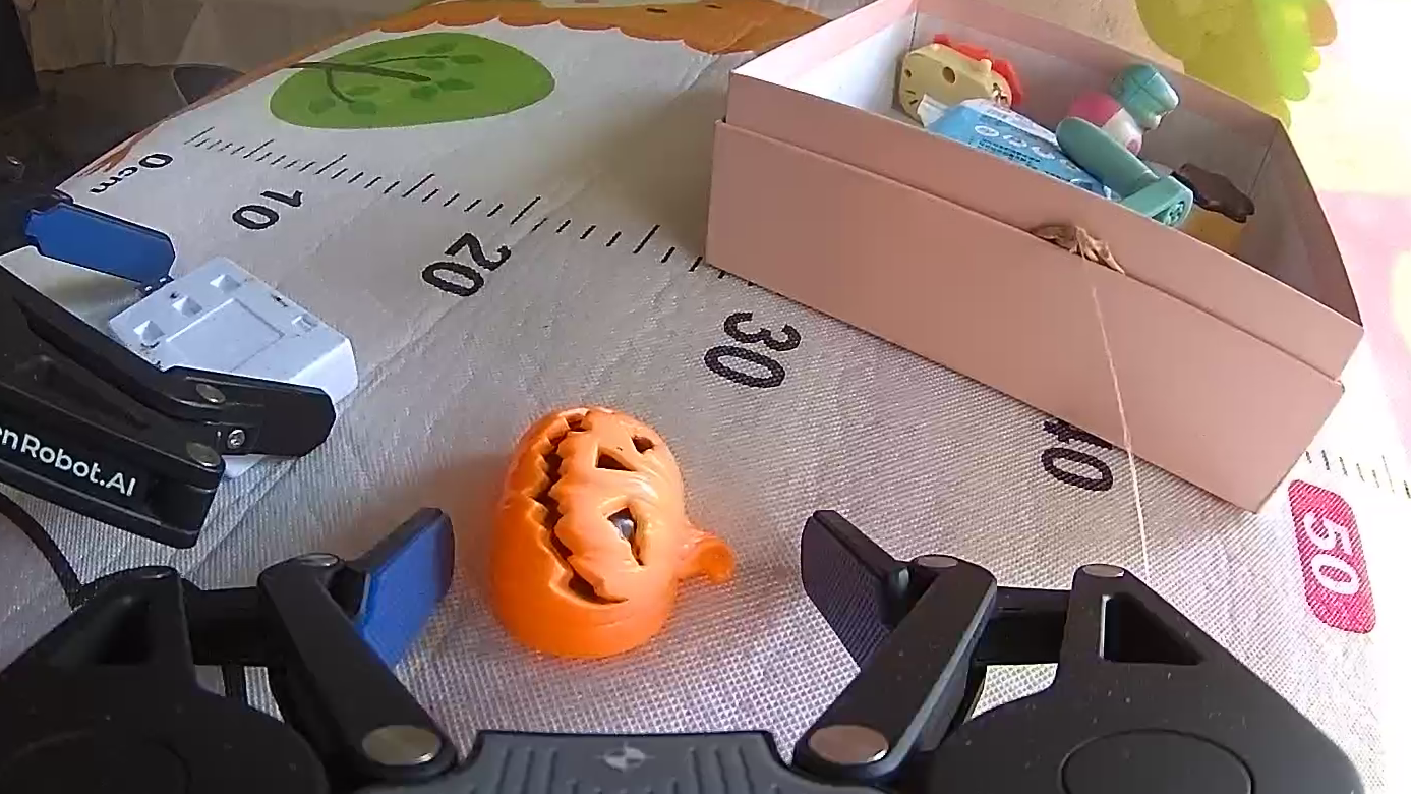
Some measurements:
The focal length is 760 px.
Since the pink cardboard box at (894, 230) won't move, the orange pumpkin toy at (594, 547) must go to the right in the image to meet it.
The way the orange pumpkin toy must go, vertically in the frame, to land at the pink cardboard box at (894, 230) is up.
